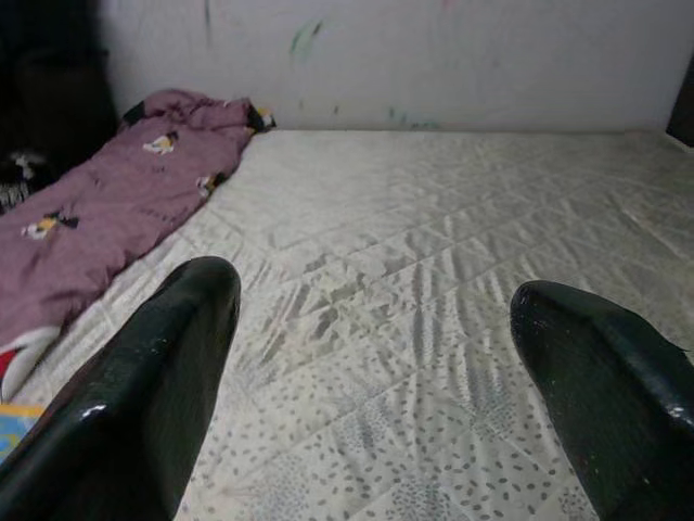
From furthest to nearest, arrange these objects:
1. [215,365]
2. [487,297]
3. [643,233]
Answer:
[643,233]
[487,297]
[215,365]

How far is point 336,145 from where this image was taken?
4.147ft

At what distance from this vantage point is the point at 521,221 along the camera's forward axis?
2.856 ft

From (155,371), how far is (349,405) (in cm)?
47.8

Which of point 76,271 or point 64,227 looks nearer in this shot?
point 76,271

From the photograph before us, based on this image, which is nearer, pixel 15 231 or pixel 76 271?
pixel 76 271

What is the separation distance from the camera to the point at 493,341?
0.594m

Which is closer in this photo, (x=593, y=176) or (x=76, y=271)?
(x=76, y=271)

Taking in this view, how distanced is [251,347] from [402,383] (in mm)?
211

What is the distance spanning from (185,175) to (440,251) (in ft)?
2.098

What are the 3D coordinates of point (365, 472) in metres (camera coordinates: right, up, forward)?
(0.016, -0.214, 0.442)

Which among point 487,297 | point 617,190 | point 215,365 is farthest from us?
point 617,190

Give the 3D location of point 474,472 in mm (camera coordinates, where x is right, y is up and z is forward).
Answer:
(125, -213, 439)

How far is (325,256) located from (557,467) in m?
0.477

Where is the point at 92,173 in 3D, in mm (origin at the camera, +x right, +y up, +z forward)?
(-633, 218, 1067)

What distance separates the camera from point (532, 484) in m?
0.427

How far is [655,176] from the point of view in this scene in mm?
1043

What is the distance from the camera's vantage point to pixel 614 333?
6.9cm

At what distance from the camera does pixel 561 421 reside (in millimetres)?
83

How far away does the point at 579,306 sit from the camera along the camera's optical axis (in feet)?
0.264

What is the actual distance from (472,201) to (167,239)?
0.636 metres

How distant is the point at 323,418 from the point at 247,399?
0.097 meters

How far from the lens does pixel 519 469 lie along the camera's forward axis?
1.447ft
